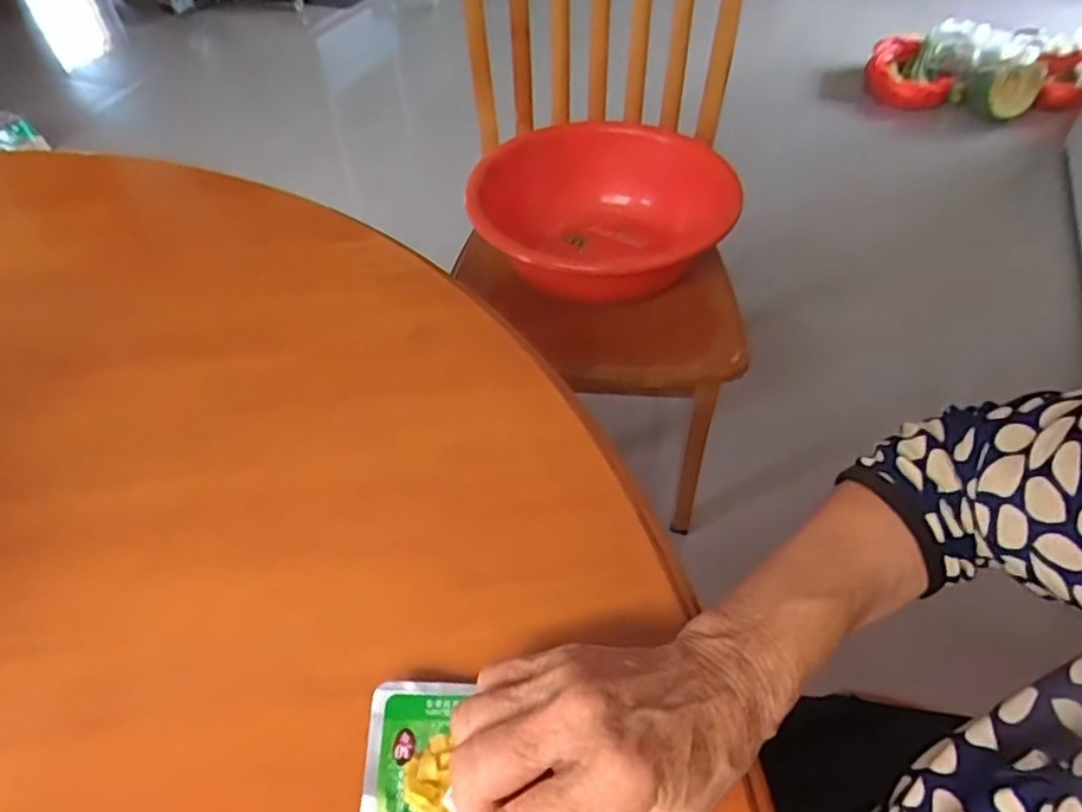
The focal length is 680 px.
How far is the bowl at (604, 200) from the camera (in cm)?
95.5
